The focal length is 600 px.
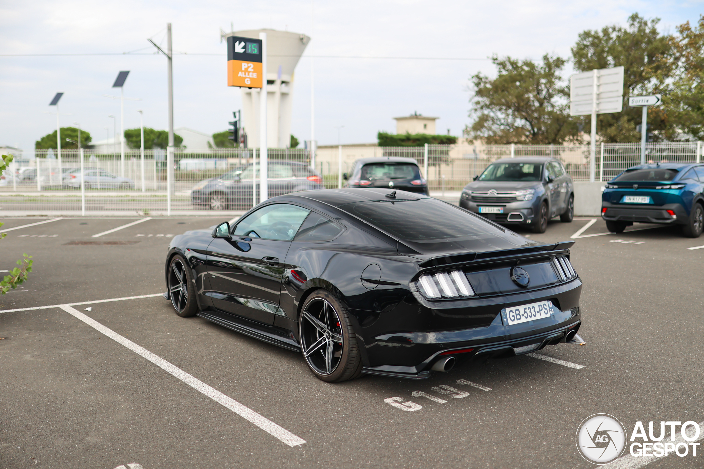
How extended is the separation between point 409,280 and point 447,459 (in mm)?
1066

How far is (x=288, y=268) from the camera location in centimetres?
444

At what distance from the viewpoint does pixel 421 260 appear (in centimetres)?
368

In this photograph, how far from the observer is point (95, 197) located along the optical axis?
19094 millimetres

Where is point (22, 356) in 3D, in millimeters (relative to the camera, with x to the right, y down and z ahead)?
(-2614, 968, 4727)

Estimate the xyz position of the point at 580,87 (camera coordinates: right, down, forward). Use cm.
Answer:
(756, -487, 1966)

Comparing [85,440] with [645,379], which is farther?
[645,379]

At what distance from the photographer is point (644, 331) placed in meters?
5.32

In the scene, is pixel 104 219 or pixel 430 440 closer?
pixel 430 440

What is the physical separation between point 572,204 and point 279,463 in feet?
45.9

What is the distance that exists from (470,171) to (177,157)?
982cm

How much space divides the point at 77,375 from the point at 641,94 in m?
39.0

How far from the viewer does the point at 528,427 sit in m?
3.40

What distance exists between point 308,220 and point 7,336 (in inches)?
117

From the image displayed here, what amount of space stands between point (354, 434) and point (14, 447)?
1816 millimetres

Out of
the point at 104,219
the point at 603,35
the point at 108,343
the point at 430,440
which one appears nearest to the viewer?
the point at 430,440

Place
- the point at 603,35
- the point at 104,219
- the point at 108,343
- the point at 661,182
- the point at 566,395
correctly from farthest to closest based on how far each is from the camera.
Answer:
the point at 603,35
the point at 104,219
the point at 661,182
the point at 108,343
the point at 566,395

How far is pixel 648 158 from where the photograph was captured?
18234mm

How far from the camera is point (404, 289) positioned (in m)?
3.63

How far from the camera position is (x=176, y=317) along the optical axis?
6012mm

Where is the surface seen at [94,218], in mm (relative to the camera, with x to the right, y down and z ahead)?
(-7806, -500, 18016)

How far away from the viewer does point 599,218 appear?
16422 mm

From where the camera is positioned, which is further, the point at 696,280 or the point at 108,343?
the point at 696,280
